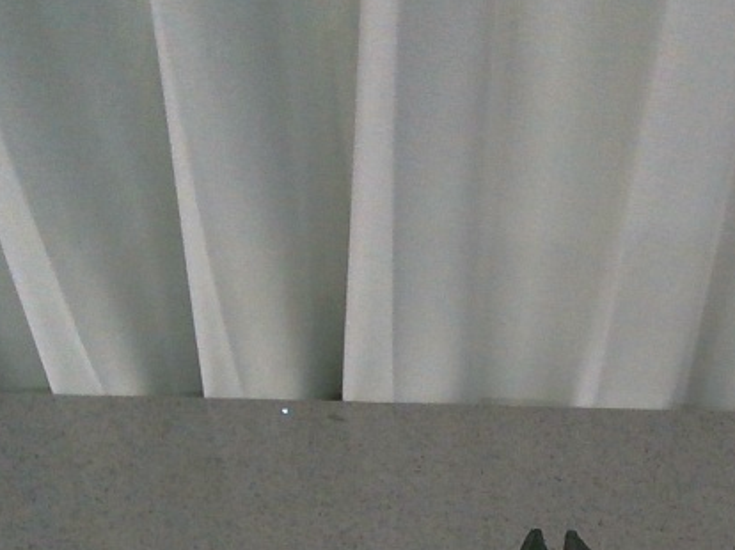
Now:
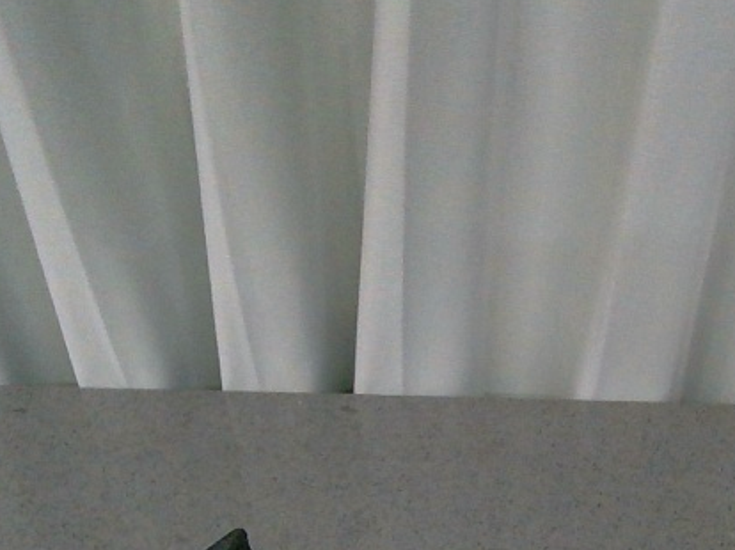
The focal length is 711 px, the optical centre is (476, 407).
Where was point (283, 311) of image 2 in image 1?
[266, 315]
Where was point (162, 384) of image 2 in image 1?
[140, 390]
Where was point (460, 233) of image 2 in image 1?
[453, 233]
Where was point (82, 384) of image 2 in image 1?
[55, 390]
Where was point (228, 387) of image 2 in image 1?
[209, 394]
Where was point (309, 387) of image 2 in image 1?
[295, 394]
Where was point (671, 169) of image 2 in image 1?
[678, 166]
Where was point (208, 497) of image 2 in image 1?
[186, 515]
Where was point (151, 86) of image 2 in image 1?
[123, 75]
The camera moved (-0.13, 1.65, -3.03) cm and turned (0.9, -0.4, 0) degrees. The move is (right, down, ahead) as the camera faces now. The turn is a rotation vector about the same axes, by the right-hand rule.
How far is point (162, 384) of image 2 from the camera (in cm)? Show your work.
Same point in image 1: (140, 390)
Lens distortion: small
With the camera's turn undone = (140, 390) rotated by (-0.9, 0.4, 0) degrees = (146, 401)
Shift in y = 401 - 384 = 17 px
Pixels from centre = 401 - 407 = -6 px
Depth = (focal length * move down - pixels from centre * move ahead) / shift = (711 * 1.65 - (-6) * (-3.03)) / 17 = (1173.15 - 18.18) / 17 = 1154.97 / 17 = 67.9 cm
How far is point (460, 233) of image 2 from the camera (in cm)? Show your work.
Same point in image 1: (453, 233)
Lens distortion: small
With the camera's turn undone = (453, 233) rotated by (-0.9, 0.4, 0) degrees = (458, 245)
Shift in y = 245 - 233 = 12 px
Pixels from centre = 245 - 407 = -162 px
Depth = (focal length * move down - pixels from centre * move ahead) / shift = (711 * 1.65 - (-162) * (-3.03)) / 12 = (1173.15 - 490.86) / 12 = 682.29 / 12 = 56.9 cm
